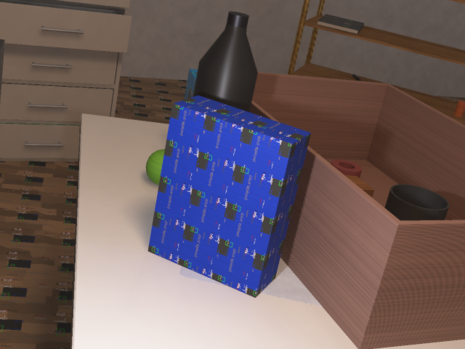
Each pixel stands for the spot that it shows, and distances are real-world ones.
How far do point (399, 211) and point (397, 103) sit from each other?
1.413ft

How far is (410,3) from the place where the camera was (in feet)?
15.735

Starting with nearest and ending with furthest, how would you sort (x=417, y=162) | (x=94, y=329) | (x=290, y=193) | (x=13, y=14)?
(x=94, y=329) < (x=290, y=193) < (x=417, y=162) < (x=13, y=14)

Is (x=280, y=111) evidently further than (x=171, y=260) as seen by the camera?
Yes

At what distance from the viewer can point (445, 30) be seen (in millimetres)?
5022

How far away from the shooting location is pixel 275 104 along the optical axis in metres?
1.360

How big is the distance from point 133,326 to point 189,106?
27.7 centimetres

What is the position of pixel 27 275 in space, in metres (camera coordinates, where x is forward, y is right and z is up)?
(2.021, -0.581, -0.288)

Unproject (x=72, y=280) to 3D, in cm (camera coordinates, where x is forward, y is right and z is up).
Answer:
(204.4, -46.1, -30.4)

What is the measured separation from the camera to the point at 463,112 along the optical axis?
93.35 inches

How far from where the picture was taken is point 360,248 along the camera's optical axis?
85.0cm

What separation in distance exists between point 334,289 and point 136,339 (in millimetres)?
264

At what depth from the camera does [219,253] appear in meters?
0.919

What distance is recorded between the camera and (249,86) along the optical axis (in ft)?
3.373

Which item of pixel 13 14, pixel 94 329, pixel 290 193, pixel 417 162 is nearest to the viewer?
pixel 94 329

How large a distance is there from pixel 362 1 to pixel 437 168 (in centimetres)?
352.7

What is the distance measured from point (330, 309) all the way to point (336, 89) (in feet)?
1.980

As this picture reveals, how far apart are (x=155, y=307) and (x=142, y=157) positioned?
1.566 feet

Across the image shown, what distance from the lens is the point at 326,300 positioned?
3.005ft

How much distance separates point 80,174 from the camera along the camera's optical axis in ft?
3.816

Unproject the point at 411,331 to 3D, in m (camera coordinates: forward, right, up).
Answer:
(0.871, 0.220, -0.192)

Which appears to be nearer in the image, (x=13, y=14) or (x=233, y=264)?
(x=233, y=264)
